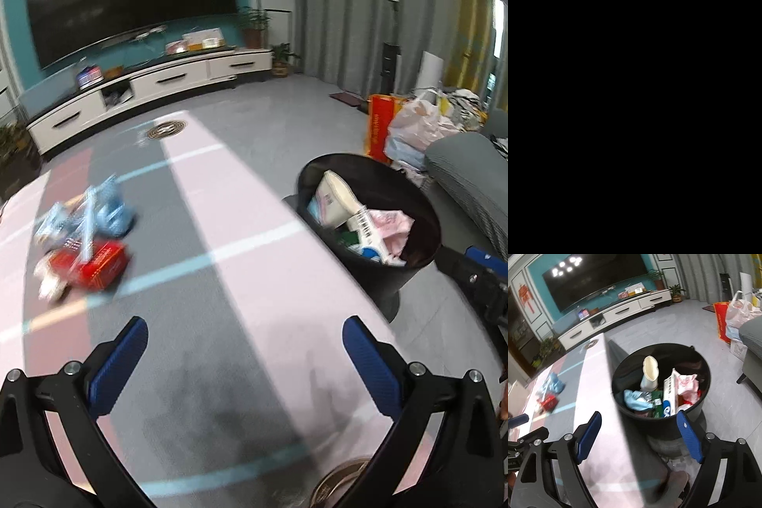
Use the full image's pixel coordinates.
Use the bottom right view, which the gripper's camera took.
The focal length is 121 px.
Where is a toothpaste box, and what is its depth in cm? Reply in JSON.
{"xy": [669, 396], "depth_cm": 29.5}
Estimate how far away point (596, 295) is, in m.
1.581
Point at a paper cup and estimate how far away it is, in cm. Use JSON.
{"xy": [650, 373], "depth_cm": 31.0}
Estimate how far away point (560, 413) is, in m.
0.285
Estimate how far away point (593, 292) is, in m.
1.488
